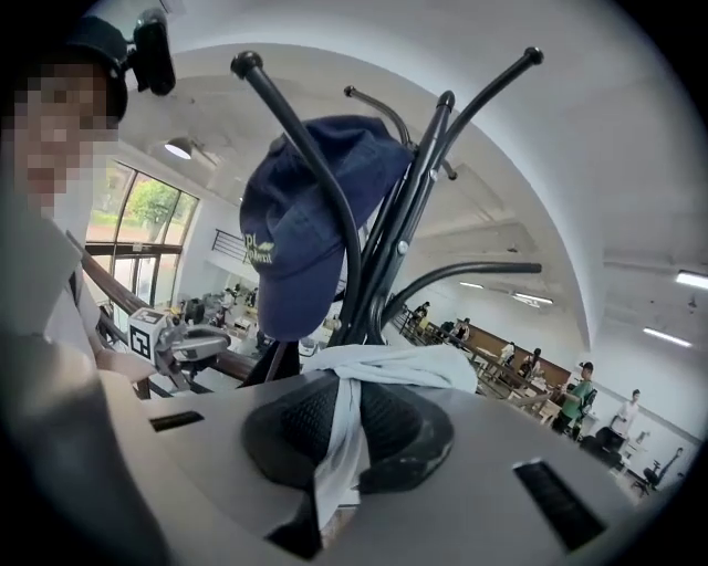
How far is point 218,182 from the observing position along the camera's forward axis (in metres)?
2.806

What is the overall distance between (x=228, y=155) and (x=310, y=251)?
440.7 centimetres

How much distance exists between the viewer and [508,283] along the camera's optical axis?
13.473 ft

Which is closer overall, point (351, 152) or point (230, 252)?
point (351, 152)

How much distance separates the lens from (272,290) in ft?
0.534

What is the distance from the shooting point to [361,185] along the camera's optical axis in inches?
5.49

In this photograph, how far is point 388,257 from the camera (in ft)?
0.553

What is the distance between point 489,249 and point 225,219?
24.059 ft

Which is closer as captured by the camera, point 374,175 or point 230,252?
point 374,175

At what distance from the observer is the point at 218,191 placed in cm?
296.2

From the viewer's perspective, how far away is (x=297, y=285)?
15.9 cm

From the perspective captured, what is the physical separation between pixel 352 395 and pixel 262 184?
0.192m

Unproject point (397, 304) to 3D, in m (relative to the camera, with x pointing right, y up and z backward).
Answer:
(0.047, -0.023, -0.177)

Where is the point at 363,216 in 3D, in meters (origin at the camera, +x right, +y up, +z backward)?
(0.008, 0.064, -0.152)

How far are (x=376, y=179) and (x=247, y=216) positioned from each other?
0.139 m

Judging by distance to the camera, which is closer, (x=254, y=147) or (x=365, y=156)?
(x=365, y=156)

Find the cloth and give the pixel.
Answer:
[376, 366]

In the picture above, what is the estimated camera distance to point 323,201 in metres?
0.131

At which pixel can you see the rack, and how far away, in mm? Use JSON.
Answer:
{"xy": [382, 244], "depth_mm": 171}
